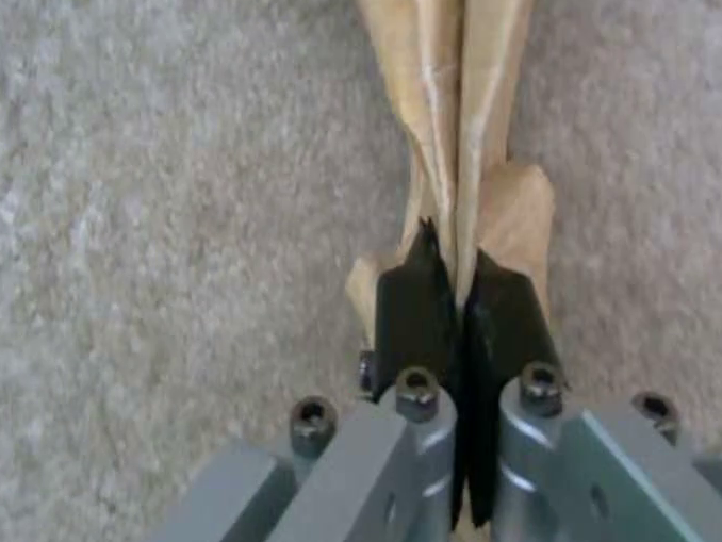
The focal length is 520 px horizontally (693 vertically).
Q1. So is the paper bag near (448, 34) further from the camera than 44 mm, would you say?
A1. yes

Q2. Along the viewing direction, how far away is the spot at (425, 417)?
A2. 89 mm

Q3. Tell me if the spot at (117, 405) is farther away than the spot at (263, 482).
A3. yes

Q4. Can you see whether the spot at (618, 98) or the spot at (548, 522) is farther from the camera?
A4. the spot at (618, 98)

